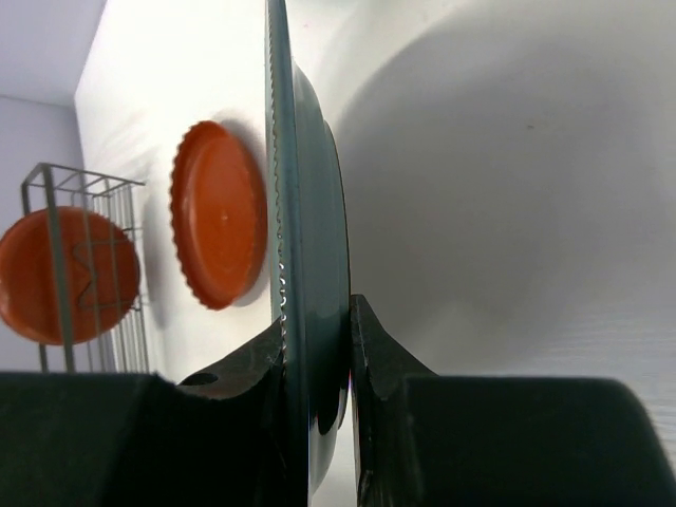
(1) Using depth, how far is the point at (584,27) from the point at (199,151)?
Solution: 34.5cm
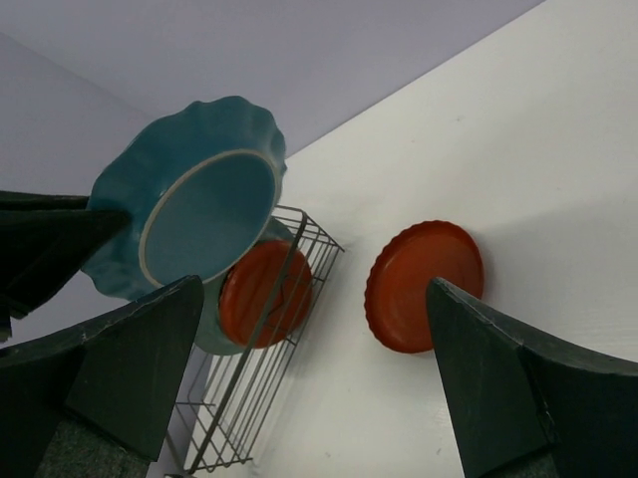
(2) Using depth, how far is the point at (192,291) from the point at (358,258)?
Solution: 48.4cm
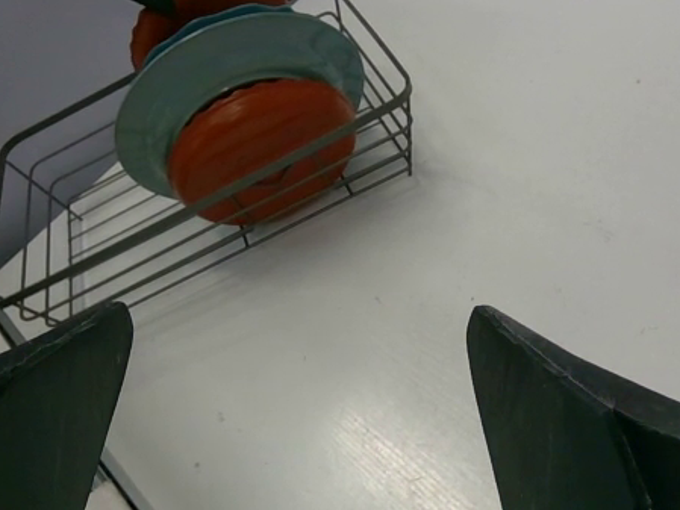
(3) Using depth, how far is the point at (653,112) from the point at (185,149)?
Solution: 39.9cm
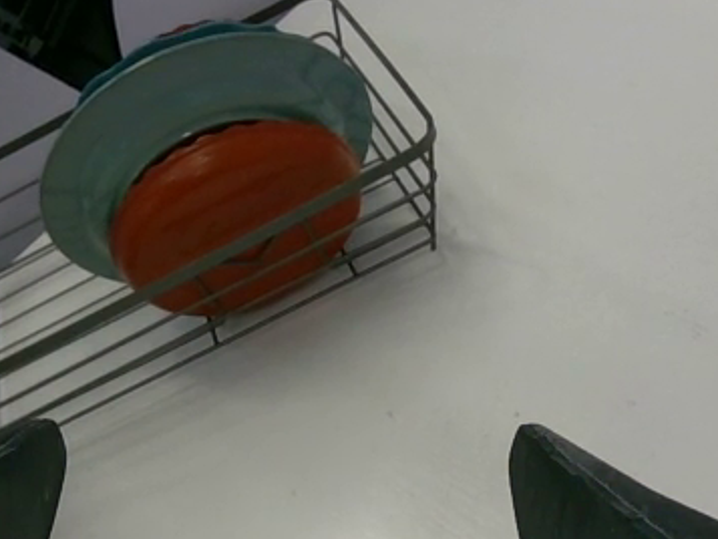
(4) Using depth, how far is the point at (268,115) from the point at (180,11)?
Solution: 44.1cm
